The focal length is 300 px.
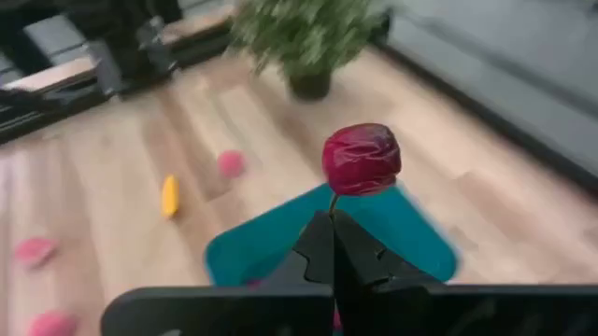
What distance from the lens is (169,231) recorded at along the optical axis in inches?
13.91

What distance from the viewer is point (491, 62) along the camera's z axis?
1604 mm

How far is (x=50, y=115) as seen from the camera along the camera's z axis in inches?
19.09

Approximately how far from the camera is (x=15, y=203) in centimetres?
39.8

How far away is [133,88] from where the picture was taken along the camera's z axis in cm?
51.0

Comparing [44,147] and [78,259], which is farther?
[44,147]

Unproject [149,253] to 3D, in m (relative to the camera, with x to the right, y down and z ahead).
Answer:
(-0.168, 0.094, 0.338)

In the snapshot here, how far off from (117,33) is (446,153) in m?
0.509

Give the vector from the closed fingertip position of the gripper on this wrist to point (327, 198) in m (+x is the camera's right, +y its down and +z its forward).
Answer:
(0.017, 0.010, 0.198)

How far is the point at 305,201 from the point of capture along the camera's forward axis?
0.292 m

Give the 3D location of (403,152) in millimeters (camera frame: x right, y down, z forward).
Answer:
(134, -23, 394)

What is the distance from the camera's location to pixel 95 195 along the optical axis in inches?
15.53

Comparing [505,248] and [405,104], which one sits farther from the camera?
[405,104]

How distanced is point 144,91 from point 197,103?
0.112 meters

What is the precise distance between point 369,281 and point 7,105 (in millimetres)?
605

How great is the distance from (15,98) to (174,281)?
1.286 ft

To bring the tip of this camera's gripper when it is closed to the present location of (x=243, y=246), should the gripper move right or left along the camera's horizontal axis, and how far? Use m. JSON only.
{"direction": "left", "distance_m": 0.065}

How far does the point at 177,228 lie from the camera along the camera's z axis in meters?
0.354

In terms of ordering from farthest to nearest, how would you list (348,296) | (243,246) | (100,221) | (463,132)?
(463,132)
(100,221)
(243,246)
(348,296)

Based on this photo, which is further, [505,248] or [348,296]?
[505,248]

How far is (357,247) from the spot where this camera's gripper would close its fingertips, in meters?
0.034

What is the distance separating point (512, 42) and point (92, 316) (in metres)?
2.139

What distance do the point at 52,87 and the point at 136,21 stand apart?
0.210 m

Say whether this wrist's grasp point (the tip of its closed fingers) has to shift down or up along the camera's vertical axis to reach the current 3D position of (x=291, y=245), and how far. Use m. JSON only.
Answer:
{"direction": "down", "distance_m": 0.063}

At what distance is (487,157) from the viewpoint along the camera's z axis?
377mm

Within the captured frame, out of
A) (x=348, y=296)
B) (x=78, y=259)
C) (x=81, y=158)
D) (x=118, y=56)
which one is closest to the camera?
(x=348, y=296)

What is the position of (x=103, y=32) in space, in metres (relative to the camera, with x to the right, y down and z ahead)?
(-0.294, -0.206, 0.449)
